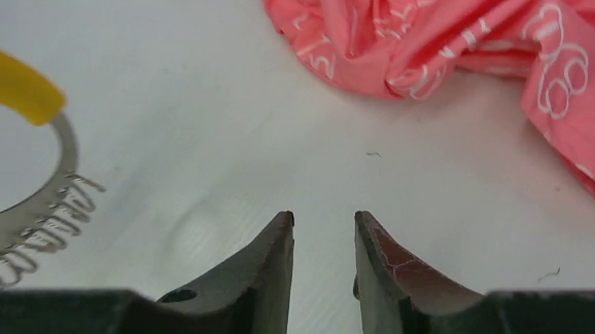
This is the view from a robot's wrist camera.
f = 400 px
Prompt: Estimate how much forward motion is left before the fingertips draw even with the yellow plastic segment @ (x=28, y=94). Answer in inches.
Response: 0.6 in.

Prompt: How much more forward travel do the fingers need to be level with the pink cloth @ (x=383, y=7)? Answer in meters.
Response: 0.179 m.

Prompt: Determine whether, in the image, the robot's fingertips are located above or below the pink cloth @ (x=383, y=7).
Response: Below.

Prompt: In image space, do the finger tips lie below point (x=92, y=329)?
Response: No.

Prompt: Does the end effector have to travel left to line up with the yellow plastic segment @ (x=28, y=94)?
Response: Yes.

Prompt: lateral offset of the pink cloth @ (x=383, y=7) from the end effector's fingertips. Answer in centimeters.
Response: Right 4.0 cm.

